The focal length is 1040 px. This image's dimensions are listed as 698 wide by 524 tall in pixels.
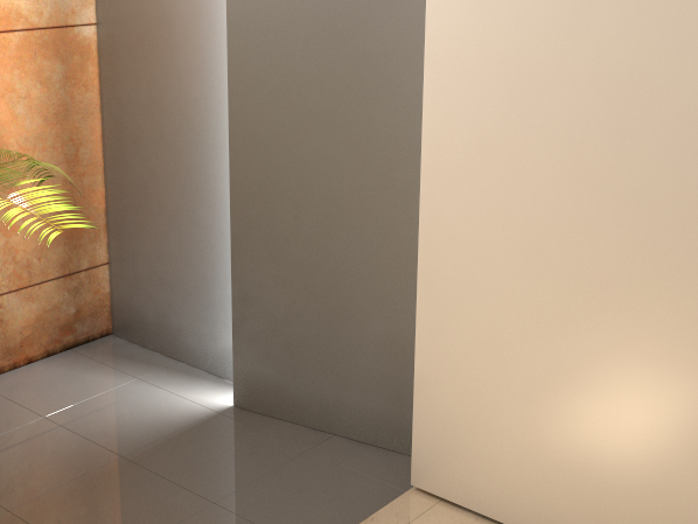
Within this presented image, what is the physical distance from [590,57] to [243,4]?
3.86ft

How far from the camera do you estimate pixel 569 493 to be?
2.63m

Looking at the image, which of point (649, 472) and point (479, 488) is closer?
point (649, 472)

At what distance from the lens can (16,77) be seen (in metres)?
3.50

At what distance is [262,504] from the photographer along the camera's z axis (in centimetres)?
292

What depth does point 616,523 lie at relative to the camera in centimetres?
256

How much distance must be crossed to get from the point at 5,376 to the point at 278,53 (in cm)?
159

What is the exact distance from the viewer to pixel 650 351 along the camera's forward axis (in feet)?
7.85

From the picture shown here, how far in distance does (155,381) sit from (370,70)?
56.8 inches

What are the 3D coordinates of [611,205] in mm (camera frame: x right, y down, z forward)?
(594, -128, 2364)

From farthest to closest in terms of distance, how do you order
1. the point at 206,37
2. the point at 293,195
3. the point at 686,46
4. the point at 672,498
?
the point at 206,37
the point at 293,195
the point at 672,498
the point at 686,46

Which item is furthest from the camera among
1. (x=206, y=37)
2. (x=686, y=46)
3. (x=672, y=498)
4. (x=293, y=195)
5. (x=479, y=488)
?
(x=206, y=37)

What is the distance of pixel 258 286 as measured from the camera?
10.9ft

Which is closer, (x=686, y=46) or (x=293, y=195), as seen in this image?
(x=686, y=46)

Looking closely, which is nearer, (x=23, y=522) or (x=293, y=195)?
(x=23, y=522)

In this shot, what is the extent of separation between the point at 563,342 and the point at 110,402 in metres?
1.68

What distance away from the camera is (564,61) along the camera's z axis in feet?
7.70

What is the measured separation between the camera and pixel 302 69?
3016 mm

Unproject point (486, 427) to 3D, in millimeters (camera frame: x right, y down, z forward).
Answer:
(357, 431, 2742)

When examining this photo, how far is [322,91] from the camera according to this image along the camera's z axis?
300 cm

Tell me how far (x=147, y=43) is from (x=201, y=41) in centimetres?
27

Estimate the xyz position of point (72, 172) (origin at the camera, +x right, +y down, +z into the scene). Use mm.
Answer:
(-1016, -331, 3767)

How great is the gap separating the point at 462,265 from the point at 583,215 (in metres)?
0.37
